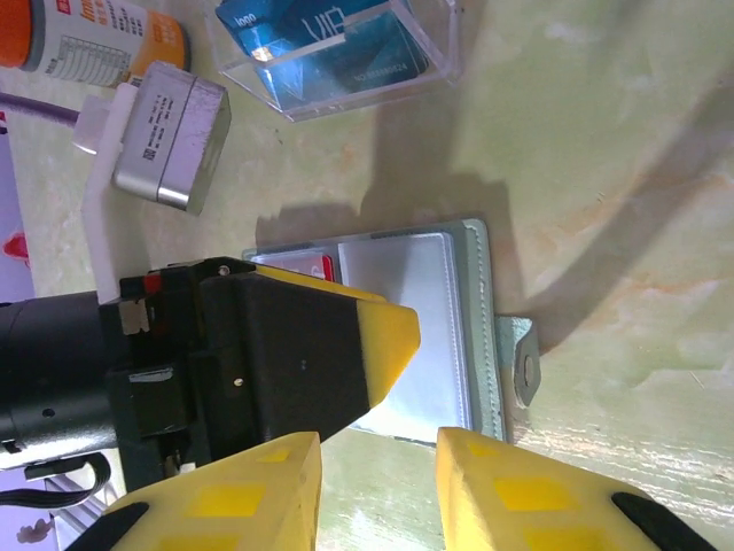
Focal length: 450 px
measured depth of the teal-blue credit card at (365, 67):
0.19 m
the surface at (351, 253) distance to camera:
0.22 m
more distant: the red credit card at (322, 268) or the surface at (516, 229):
the red credit card at (322, 268)
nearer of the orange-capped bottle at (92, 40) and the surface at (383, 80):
the surface at (383, 80)
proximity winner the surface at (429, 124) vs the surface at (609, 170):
the surface at (609, 170)
